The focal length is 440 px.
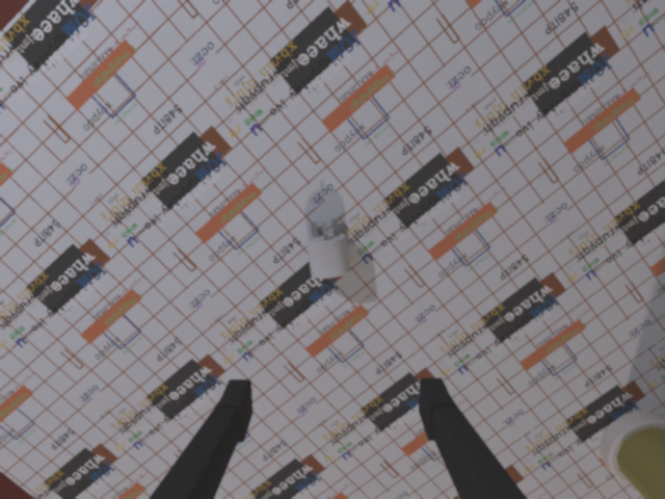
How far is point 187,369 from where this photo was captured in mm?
498

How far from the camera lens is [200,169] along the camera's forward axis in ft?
1.457

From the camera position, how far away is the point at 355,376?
1.659 feet

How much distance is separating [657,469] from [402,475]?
27.0 centimetres

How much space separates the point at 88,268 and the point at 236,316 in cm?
16.1

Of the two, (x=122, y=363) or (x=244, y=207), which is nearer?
(x=244, y=207)

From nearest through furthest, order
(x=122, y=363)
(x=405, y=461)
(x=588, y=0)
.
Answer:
(x=588, y=0) → (x=122, y=363) → (x=405, y=461)

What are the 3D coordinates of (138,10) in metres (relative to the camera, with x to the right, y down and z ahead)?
(-0.178, -0.219, 0.408)

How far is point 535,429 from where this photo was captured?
0.530 meters

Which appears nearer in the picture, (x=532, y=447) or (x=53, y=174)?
(x=53, y=174)

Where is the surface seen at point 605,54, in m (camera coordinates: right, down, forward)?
(0.264, -0.188, 0.428)

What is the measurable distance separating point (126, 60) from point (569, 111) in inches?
17.05

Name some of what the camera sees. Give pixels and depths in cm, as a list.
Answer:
- plug (327, 252): 43.5 cm

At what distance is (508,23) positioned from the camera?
419 mm

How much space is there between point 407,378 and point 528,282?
0.172 meters

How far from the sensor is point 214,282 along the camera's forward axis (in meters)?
0.473

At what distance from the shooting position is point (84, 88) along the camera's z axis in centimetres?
42.3

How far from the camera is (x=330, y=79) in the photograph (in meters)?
0.427
